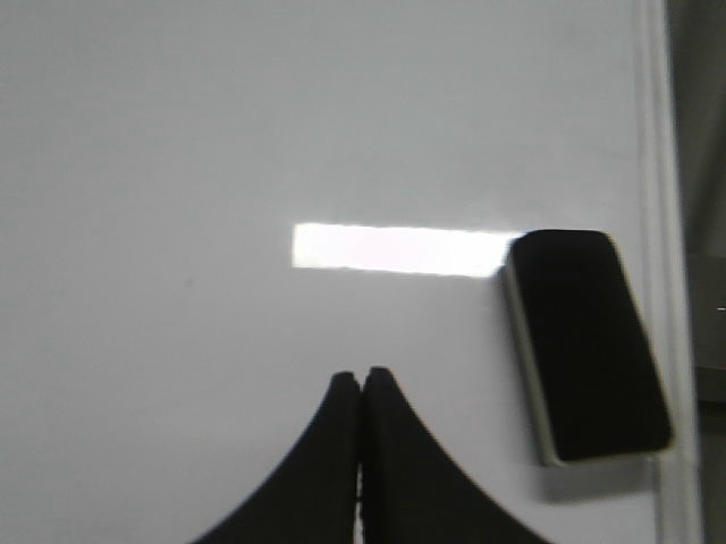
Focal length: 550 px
### What's the camera's distance to pixel (248,468)? Round it. Tell me briefly.
Looks like 10 inches.

### Where along the depth axis is the eraser, counting from the camera? Round it. Tell me briefly. If it isn't there, say "missing".
Maybe 10 inches.

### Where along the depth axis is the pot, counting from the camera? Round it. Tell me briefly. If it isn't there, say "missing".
missing

